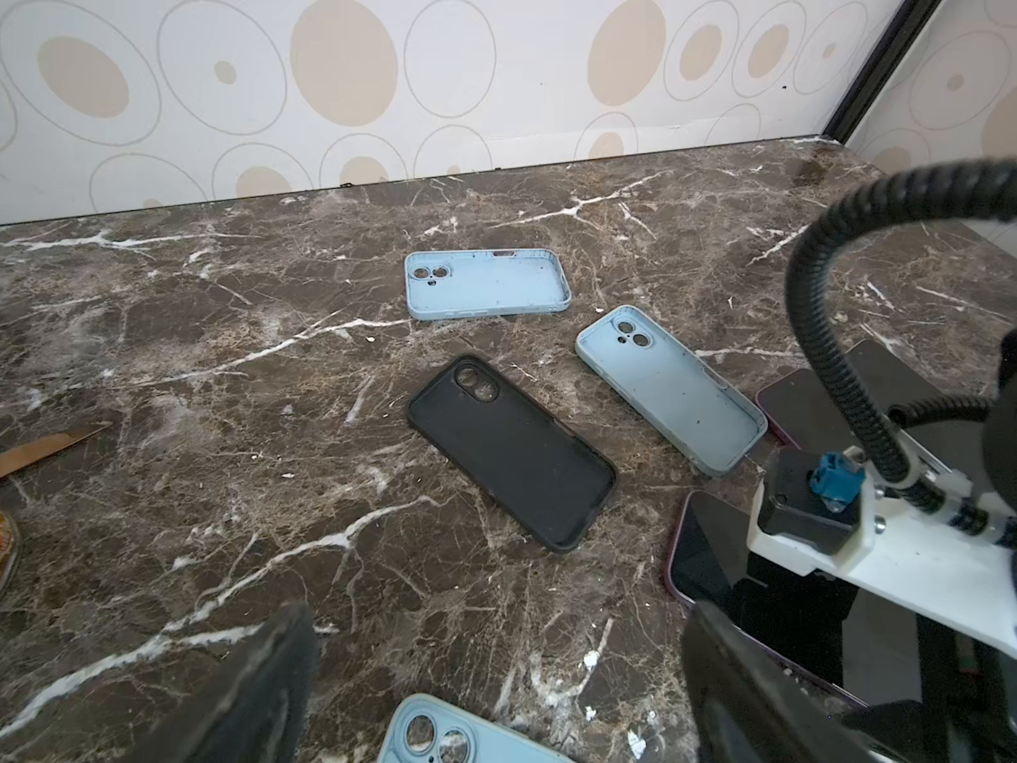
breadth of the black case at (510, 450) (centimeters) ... 7.6
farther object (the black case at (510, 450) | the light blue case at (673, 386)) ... light blue case
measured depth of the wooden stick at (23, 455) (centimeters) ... 27.4
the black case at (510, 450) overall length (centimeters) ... 15.2
